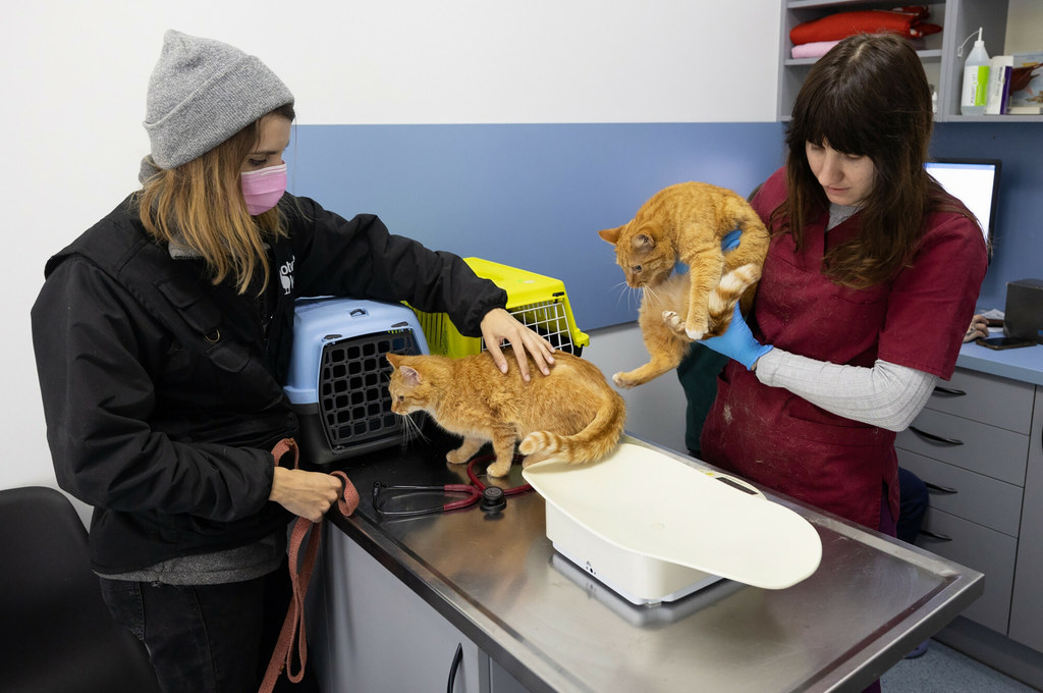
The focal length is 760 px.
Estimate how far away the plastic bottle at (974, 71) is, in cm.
264.1
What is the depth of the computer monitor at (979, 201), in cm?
281.8
